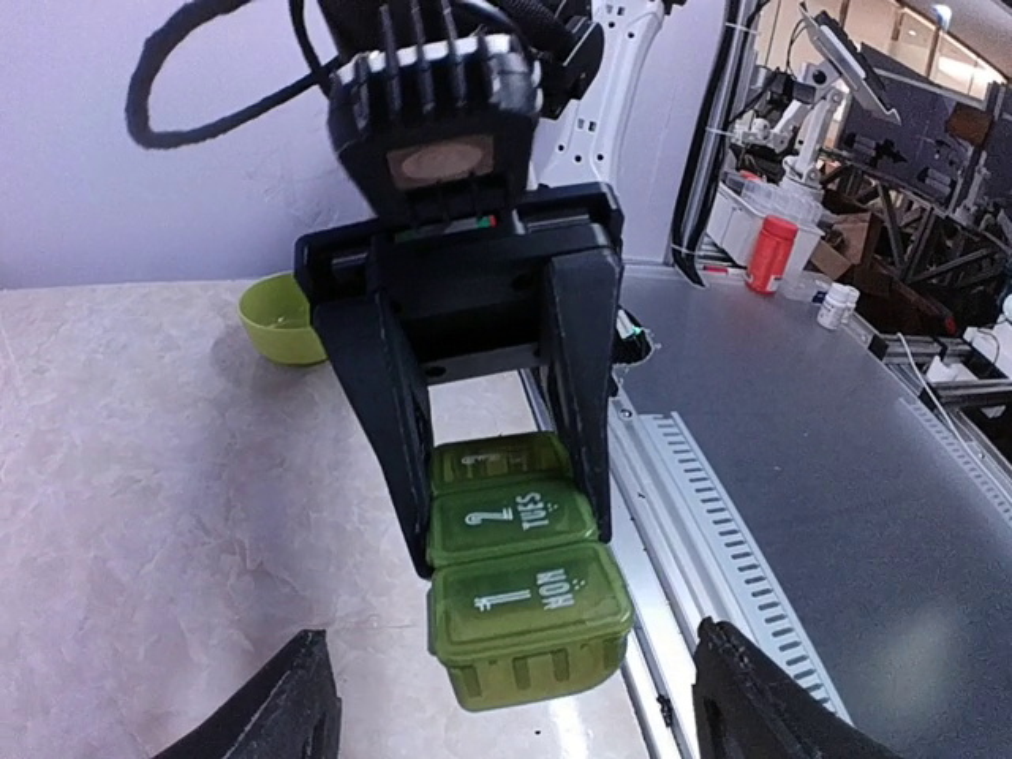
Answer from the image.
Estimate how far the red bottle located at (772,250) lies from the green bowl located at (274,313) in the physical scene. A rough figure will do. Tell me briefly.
~65cm
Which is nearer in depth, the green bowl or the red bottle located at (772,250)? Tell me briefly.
Going with the green bowl.
